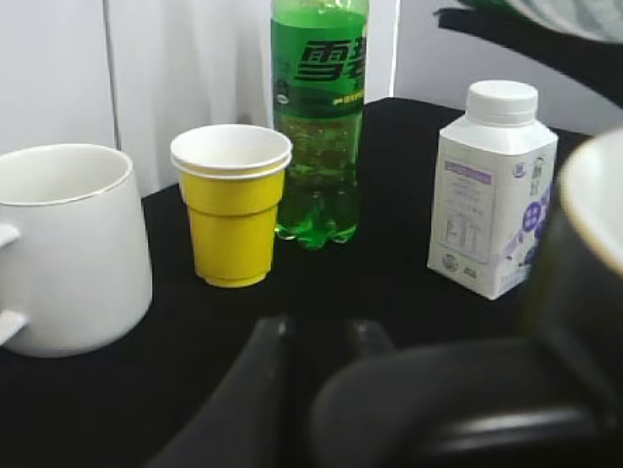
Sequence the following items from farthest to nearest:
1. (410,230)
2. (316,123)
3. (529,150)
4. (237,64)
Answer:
1. (237,64)
2. (410,230)
3. (316,123)
4. (529,150)

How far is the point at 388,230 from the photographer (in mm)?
502

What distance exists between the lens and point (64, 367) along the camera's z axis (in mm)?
352

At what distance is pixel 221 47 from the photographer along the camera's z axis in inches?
22.35

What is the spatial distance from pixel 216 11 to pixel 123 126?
0.415 feet

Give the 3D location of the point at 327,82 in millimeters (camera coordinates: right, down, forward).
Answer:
(10, -94, 425)

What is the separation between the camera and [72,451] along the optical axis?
0.303m

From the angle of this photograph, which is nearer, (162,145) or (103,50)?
(103,50)

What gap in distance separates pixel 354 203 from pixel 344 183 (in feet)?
0.079

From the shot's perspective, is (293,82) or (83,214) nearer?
(83,214)

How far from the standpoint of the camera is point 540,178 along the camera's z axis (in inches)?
15.96

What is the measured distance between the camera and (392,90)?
85.8 cm

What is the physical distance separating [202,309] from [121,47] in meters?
0.206

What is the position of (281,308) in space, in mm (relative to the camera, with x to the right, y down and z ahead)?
(-18, 43, 408)

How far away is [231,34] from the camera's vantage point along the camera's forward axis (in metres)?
0.574

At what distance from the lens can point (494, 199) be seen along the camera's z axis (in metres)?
0.394

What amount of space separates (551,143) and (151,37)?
29.2cm

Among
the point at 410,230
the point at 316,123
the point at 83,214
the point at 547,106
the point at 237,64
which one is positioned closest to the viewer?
the point at 83,214

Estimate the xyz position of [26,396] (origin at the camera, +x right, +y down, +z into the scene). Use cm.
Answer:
(-13.4, 7.6, 33.2)

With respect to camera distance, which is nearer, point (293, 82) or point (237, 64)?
point (293, 82)

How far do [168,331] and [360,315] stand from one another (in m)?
0.108

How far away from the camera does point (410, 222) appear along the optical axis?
0.518m
